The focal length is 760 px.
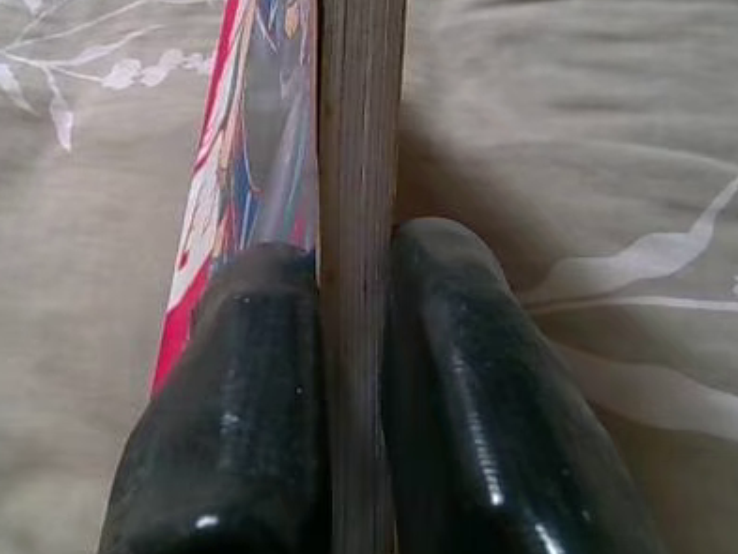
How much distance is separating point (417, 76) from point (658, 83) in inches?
3.18

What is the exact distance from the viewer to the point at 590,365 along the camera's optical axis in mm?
220

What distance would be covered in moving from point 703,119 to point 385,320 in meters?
0.20

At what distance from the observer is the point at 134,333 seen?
0.760ft

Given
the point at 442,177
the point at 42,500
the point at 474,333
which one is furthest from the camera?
the point at 442,177

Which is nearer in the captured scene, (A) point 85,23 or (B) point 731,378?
(B) point 731,378

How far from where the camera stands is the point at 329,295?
0.09m

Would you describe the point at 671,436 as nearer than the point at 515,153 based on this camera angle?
Yes

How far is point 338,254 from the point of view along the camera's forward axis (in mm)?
92

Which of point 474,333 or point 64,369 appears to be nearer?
point 474,333

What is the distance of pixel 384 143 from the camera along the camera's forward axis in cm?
9.3

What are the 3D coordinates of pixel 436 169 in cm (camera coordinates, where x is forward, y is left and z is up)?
(24.9, -2.2, 3.5)

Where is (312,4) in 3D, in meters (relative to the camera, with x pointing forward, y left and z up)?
(0.094, 0.007, 0.035)

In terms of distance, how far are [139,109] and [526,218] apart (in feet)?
0.48

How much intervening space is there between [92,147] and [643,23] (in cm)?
20.3

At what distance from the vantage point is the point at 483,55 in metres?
0.27

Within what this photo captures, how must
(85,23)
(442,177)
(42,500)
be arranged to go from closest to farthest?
(42,500)
(442,177)
(85,23)

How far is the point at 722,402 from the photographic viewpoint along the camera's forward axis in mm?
214

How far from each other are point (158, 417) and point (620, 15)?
0.26 metres

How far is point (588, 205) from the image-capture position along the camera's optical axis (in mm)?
240

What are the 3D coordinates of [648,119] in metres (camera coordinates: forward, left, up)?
(0.251, -0.091, 0.052)

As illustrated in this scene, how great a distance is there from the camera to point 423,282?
0.281 ft

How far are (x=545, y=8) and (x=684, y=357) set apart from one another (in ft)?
0.45
